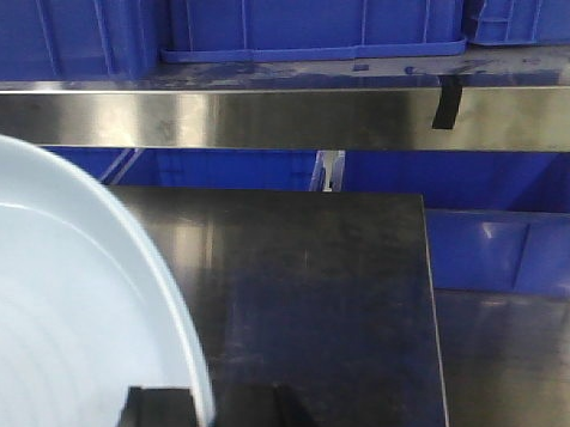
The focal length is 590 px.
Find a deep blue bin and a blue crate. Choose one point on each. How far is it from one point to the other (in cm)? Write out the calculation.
Deep blue bin: at (495, 23), depth: about 68.6 cm
Blue crate: at (212, 30), depth: about 69.2 cm
Offset across the image: about 32.3 cm
Depth offset = 69.2 - 68.6 = 0.6 cm
Distance = sqrt(offset across the image^2 + depth offset^2) = sqrt(32.3^2 + 0.6^2) = 32.3 cm
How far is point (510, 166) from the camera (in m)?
1.280
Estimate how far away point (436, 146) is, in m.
0.567
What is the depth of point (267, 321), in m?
0.446
